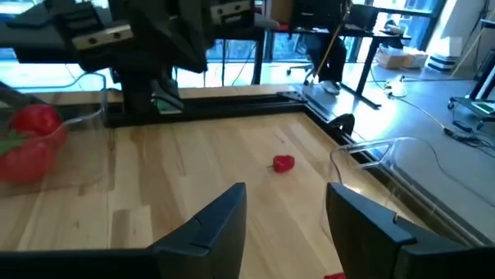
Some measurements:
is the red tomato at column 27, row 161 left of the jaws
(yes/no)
yes

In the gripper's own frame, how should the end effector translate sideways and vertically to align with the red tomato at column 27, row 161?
left 306mm, down 72mm

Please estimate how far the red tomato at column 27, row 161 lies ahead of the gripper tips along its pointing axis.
201mm

